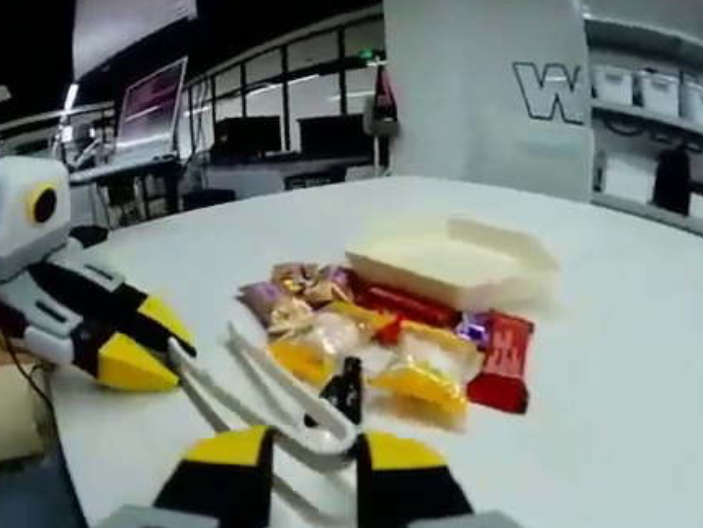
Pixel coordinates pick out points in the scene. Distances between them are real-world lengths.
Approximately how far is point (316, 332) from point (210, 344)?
7.7 cm

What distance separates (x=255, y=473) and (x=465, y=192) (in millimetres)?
954

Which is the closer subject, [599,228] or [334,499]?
[334,499]

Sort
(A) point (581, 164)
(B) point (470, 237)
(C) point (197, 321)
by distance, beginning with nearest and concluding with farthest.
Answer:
(C) point (197, 321) → (B) point (470, 237) → (A) point (581, 164)

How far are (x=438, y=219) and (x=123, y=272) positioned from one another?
40.4 cm

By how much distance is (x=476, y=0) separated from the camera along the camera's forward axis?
201.4 centimetres

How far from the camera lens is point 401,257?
37.1cm

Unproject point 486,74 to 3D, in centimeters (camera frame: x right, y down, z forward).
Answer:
(110.1, -148.2, 225.4)

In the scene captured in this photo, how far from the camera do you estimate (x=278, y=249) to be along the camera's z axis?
418 millimetres

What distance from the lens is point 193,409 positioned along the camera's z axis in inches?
6.18

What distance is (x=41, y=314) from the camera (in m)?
0.136

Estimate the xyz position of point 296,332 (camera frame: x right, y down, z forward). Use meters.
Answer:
(-0.036, 0.045, 0.220)

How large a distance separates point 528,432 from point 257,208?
63.8 centimetres

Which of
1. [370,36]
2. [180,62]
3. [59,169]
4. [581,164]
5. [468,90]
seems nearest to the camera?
[59,169]

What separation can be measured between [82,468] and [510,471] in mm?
201

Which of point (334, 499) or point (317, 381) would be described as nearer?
point (334, 499)

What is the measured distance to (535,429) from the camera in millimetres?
145

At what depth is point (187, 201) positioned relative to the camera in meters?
2.589

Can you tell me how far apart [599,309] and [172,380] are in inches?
14.00

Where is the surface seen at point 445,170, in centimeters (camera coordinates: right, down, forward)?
(75.7, -73.5, 258.5)

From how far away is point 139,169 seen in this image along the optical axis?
64.6 centimetres

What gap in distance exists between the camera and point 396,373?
16.8cm

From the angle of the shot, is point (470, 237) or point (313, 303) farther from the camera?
point (470, 237)
